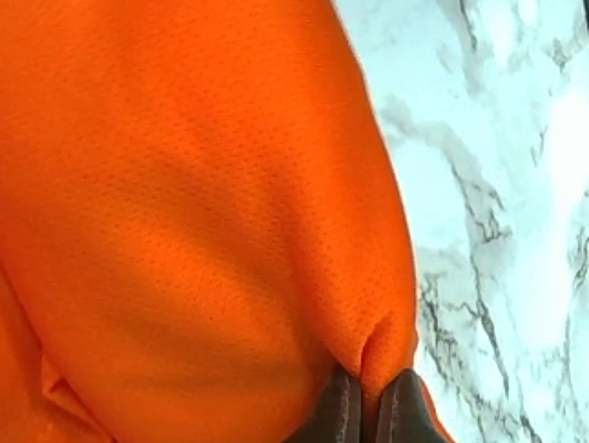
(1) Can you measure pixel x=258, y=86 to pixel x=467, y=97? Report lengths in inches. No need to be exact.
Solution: 5 in or so.
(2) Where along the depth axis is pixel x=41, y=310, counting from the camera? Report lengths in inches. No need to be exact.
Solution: The camera is 6 in from pixel x=41, y=310.
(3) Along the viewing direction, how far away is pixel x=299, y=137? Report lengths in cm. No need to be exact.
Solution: Roughly 12 cm from the viewpoint.
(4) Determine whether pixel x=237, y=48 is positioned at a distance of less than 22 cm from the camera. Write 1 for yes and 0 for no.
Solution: 1
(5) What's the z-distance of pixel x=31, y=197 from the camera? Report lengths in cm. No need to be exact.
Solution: I'd estimate 13 cm.
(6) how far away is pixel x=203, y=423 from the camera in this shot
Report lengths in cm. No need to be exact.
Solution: 14 cm from the camera.
